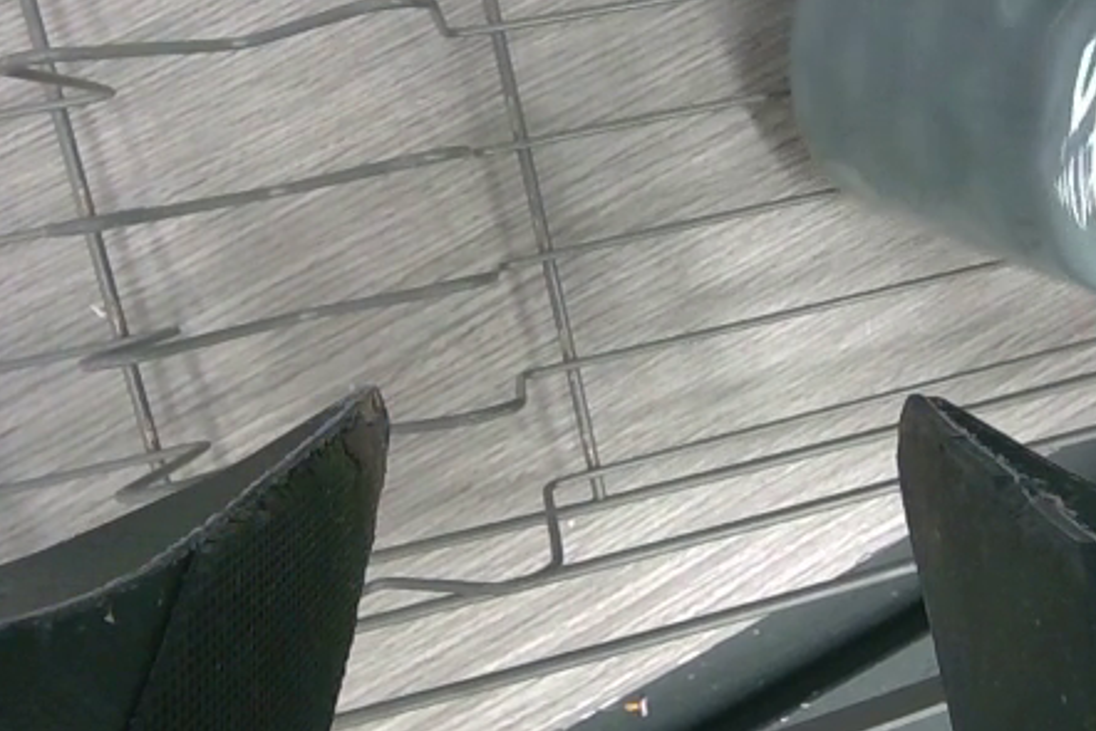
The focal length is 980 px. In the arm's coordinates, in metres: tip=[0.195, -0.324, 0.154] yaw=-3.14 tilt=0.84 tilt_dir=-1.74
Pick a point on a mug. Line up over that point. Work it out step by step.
Mug: pixel (995, 122)
Where the gripper would land: (570, 336)
Error right in the picture ~ 0.066 m
Error up in the picture ~ 0.049 m
Picture right, in the arm's axes = (cos(yaw), sin(yaw)) = (cos(-3.14), sin(-3.14)) = (-1.000, -0.002)
Picture up, in the arm's axes = (-sin(yaw), cos(yaw)) = (0.002, -1.000)
Move = error right * picture right + error up * picture up = 0.066 * (-1.000, -0.002) + 0.049 * (0.002, -1.000) = (-0.066, -0.049) m
Target = tip + move = (0.195, -0.324) + (-0.066, -0.049) = (0.129, -0.373) m
Distance to move = sqrt((-0.066)**2 + (-0.049)**2) = 0.082 m
Lined up to begin with (within 0.02 m)? 0.082 >= 0.02, so no
